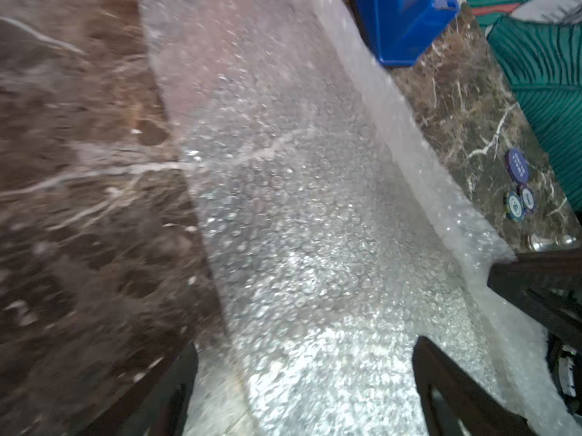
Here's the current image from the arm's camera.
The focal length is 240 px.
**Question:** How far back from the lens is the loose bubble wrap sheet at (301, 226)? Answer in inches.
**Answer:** 7.2

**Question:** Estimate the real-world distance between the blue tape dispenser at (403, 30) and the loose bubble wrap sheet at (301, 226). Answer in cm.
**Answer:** 19.3

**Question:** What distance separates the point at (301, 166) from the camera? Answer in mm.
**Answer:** 192

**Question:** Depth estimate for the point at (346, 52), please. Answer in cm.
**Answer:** 23.5

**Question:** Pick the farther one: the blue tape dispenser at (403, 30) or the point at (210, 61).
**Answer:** blue tape dispenser at (403, 30)

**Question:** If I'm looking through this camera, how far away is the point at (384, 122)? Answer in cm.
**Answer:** 23.9

